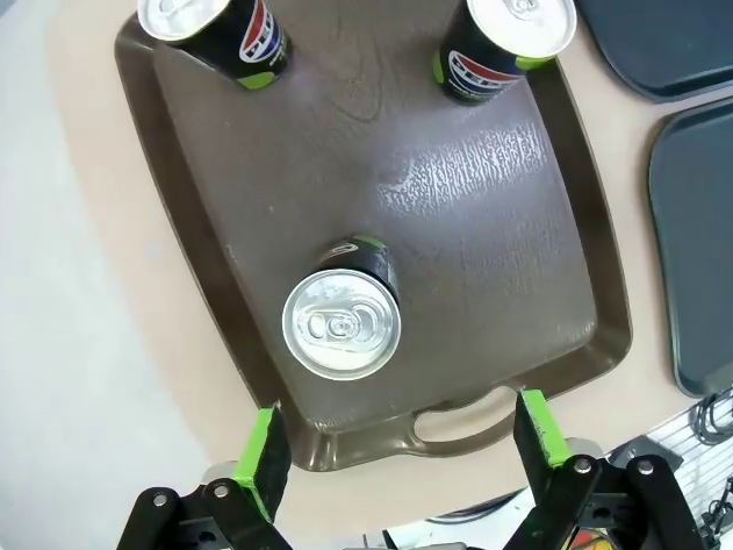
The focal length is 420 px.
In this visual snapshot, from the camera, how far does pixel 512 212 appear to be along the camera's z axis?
0.929 ft

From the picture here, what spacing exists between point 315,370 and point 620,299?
0.763ft

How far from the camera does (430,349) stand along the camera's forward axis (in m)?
0.310

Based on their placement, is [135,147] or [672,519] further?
[135,147]

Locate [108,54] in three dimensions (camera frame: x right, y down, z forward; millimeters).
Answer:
(-213, -183, 268)

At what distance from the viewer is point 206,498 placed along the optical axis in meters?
0.088

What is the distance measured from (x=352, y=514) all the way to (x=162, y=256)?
290mm

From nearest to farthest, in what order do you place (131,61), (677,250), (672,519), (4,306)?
(672,519) < (131,61) < (677,250) < (4,306)

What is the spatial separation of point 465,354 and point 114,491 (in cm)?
42.1

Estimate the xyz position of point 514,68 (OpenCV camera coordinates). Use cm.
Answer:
(6.8, -9.6, 17.1)

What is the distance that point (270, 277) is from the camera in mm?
303

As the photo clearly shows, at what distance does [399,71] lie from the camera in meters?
0.265

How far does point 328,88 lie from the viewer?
269 millimetres

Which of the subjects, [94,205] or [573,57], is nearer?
[573,57]

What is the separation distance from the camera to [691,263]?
285mm

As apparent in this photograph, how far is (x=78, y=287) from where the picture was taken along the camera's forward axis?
318 mm

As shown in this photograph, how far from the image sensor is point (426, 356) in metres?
0.312

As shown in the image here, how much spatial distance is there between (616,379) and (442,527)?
0.304m

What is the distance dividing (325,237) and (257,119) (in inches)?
3.86

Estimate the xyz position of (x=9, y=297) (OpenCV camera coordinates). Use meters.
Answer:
(-0.375, 0.021, 0.328)

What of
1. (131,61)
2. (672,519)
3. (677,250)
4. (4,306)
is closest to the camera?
(672,519)

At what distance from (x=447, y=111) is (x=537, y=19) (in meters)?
0.122

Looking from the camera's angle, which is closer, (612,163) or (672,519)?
(672,519)
